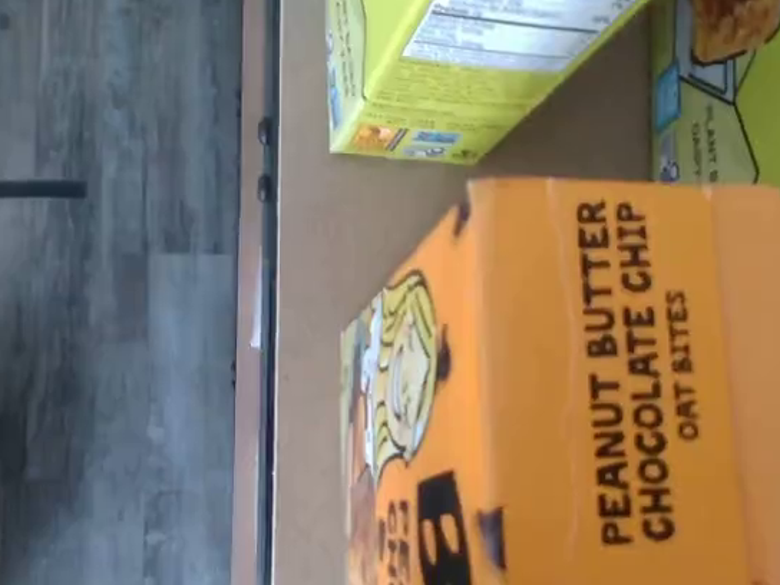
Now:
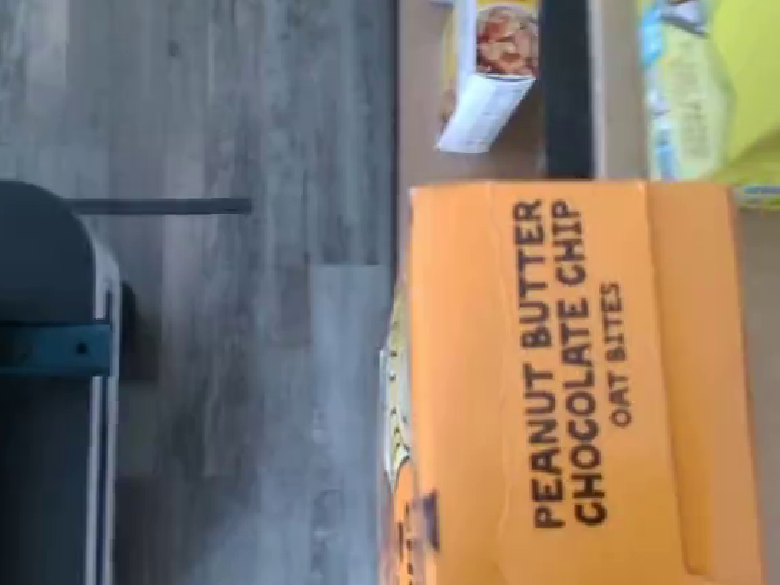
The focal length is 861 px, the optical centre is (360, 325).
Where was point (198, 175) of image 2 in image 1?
[28, 156]
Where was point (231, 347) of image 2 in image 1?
[61, 340]
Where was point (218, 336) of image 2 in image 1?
[47, 328]
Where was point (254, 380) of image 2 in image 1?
[86, 376]
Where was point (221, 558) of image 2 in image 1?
[45, 566]
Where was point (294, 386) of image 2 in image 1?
[130, 382]
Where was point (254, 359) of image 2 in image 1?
[86, 353]
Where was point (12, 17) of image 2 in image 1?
out of view
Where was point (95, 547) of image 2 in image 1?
out of view
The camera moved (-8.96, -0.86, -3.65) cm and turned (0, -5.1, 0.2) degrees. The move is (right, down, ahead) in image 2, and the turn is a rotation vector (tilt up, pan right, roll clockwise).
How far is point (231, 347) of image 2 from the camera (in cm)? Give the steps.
In image 1: (61, 340)
Lens distortion: small
Without the rotation = (61, 340) rotated by (0, 5.1, -0.2) degrees = (145, 340)
Parallax in x = 145 - 231 = -86 px
Pixels from centre = 145 - 360 = -215 px
Depth = (focal length × move right - pixels from centre × move ahead) / parallax = (861 × (-8.96) - (-215) × (-3.65)) / (-86) = (-7714.56 - 784.75) / (-86) = -8499.31 / (-86) = 98.8 cm
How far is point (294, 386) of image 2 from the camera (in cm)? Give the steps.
In image 1: (130, 382)
Lens distortion: small
Without the rotation = (130, 382) rotated by (0, 5.1, -0.2) degrees = (211, 382)
Parallax in x = 211 - 294 = -83 px
Pixels from centre = 211 - 360 = -149 px
Depth = (focal length × move right - pixels from centre × move ahead) / parallax = (861 × (-8.96) - (-149) × (-3.65)) / (-83) = (-7714.56 - 543.85) / (-83) = -8258.41 / (-83) = 99.5 cm
